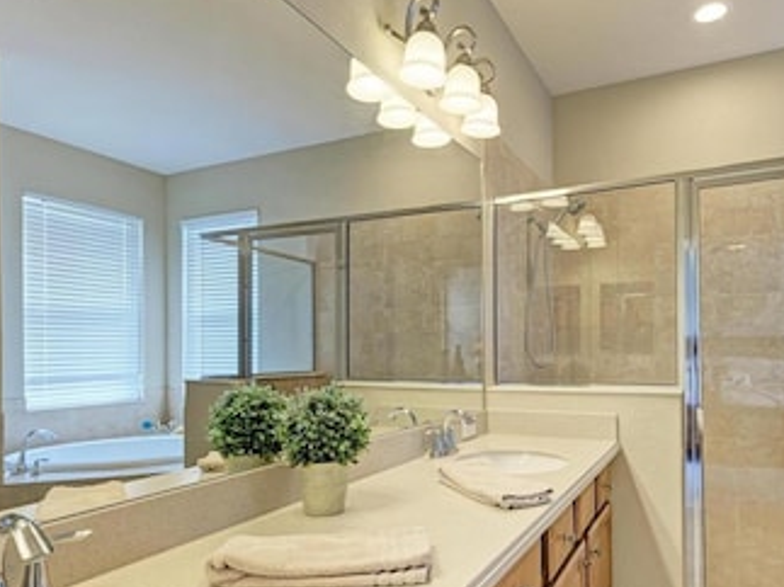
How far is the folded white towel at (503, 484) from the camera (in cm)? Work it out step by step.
Edges: (439, 476), (553, 499)
Physical size ≈ 28.6 cm
Size in the image = √((553 - 439)² + (499 - 476)²) = 116 px
Focal length ≈ 560 px
Depth = focal length · physical size / size in the image = 560 · 28.6 / 116 = 138.1 cm
